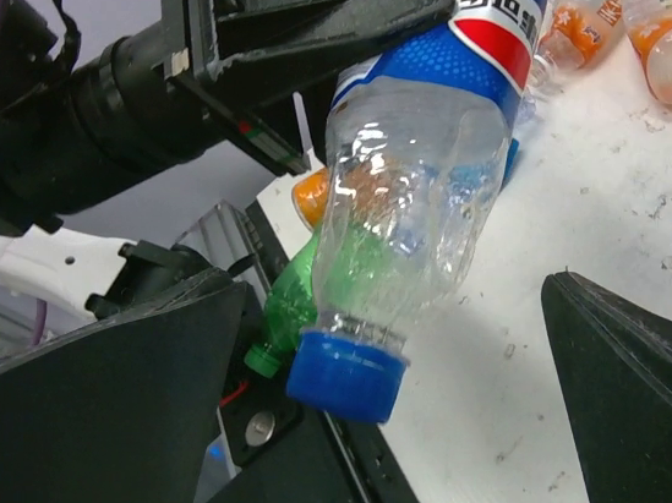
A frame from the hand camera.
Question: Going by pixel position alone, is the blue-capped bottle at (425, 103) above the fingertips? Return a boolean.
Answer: True.

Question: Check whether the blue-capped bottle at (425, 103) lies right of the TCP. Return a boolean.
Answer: True

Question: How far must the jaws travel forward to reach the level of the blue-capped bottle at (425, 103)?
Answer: Approx. 4.5 cm.

